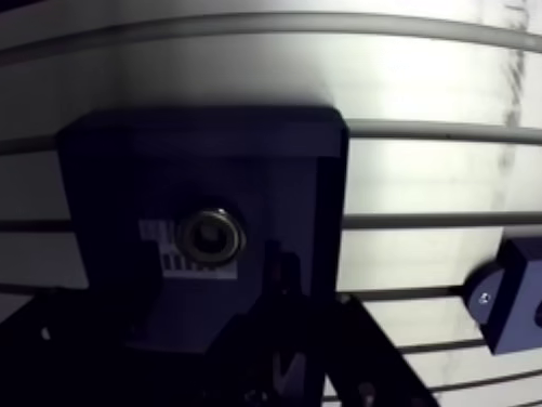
- Please identify which of point (402, 63) and point (371, 301) is nearest the camera.
- Point (402, 63)
- What's the depth to point (501, 158)?
- 193mm
- How much distance separates the camera from point (28, 82)?
- 182mm
- i need the depth for point (435, 207)
- 207mm
- what depth is point (294, 107) at
- 182mm
